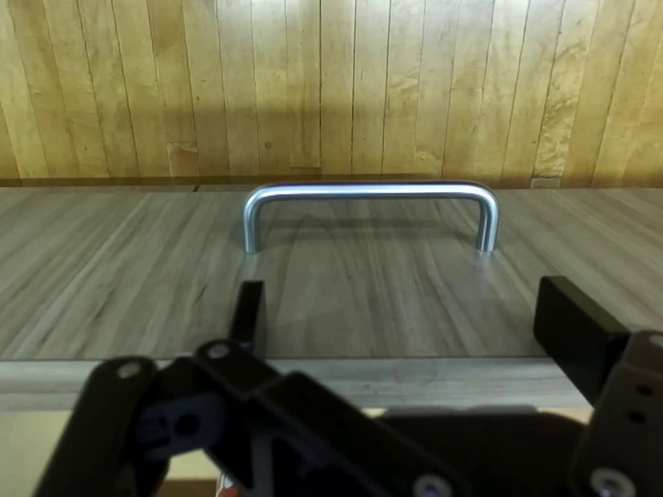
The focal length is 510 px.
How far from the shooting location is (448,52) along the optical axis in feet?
2.90

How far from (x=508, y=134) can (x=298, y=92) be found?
39.5 cm

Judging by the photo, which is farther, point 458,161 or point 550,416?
point 458,161

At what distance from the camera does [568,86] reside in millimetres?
920

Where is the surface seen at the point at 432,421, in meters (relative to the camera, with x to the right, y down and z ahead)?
(0.019, 0.033, 0.097)

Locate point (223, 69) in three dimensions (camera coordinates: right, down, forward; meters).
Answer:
(-0.189, -0.312, 0.874)

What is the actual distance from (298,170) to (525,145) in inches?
16.70

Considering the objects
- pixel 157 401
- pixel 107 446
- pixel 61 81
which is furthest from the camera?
pixel 61 81

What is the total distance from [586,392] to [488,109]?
2.859 feet

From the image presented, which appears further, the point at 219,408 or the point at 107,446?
the point at 219,408

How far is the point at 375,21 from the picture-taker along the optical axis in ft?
2.81

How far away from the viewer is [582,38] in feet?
2.91

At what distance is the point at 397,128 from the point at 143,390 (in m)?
0.89

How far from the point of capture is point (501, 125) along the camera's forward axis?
0.94 m

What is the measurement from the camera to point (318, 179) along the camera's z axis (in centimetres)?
96.8

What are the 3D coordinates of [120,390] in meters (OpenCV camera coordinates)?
(-0.043, 0.029, 0.100)

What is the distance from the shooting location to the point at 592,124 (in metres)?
0.95

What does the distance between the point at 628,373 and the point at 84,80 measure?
969 mm

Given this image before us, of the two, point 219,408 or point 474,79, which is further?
point 474,79

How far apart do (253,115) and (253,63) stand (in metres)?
0.09

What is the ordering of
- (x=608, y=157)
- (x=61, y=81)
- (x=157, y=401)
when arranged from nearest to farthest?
(x=157, y=401) < (x=61, y=81) < (x=608, y=157)

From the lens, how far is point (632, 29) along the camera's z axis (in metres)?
0.88

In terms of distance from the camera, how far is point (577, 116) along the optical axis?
3.097 ft
